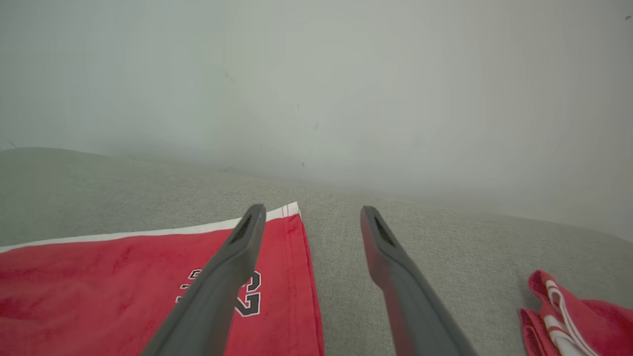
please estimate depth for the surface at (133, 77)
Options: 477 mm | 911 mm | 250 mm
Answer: 477 mm
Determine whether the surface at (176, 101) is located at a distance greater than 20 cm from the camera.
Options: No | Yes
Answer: Yes
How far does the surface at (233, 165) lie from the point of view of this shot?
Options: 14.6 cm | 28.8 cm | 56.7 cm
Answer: 56.7 cm
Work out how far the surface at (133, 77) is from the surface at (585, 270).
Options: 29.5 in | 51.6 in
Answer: 29.5 in
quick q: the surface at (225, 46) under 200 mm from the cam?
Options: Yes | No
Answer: No
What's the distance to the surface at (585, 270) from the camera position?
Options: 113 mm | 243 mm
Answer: 243 mm
